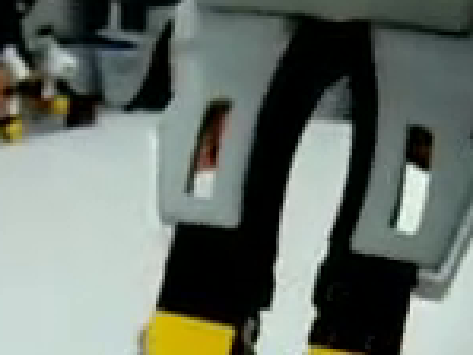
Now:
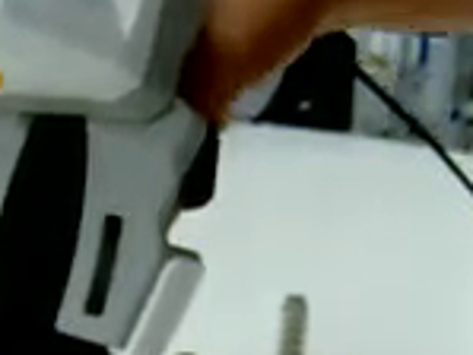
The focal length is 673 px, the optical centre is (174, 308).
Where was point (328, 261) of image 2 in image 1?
hidden
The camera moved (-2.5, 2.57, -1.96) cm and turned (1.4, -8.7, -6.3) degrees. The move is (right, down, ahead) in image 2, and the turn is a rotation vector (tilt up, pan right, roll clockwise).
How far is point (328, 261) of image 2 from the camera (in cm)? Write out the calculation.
Match in image 1: hidden, so can't triangulate
Depth by eye: about 61.7 cm
